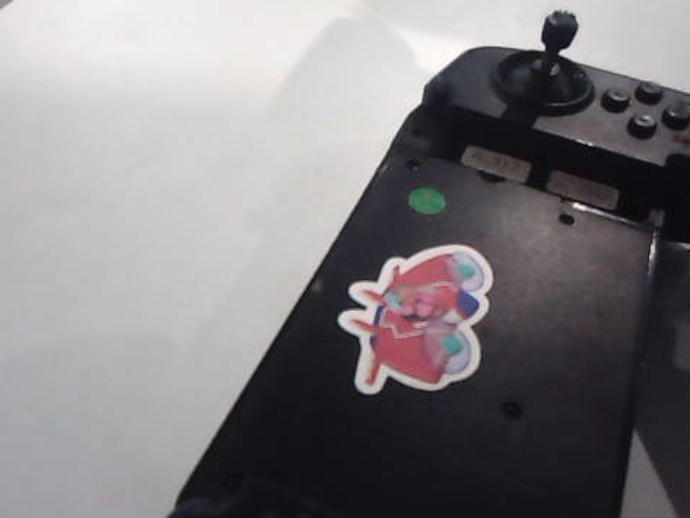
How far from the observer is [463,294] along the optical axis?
0.535 feet

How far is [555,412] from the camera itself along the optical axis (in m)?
0.144

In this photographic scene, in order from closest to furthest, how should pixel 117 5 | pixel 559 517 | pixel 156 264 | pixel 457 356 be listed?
1. pixel 559 517
2. pixel 457 356
3. pixel 156 264
4. pixel 117 5

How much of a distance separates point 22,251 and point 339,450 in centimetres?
10.6

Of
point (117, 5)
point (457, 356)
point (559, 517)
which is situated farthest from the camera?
point (117, 5)

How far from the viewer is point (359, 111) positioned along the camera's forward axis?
0.795 ft

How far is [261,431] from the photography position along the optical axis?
0.132 m

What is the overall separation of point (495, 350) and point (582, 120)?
0.083 meters

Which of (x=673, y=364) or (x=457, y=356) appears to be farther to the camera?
(x=673, y=364)

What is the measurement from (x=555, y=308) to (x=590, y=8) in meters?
0.222

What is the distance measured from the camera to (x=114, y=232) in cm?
18.9

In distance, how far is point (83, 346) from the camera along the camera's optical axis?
0.166 m

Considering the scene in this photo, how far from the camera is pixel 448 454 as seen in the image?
0.133 metres

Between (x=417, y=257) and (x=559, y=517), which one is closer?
(x=559, y=517)

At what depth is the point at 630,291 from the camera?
0.169 metres

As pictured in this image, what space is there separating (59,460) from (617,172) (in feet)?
0.541

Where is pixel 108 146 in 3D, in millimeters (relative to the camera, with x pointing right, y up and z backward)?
(-74, 35, -208)

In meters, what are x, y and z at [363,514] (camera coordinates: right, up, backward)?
(0.004, -0.047, -0.122)

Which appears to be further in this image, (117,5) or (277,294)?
(117,5)

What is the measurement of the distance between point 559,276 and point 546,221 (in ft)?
0.064

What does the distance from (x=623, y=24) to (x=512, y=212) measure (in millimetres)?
194

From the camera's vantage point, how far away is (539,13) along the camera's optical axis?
31.3 centimetres

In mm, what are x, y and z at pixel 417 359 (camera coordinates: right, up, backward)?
(16, -23, -148)
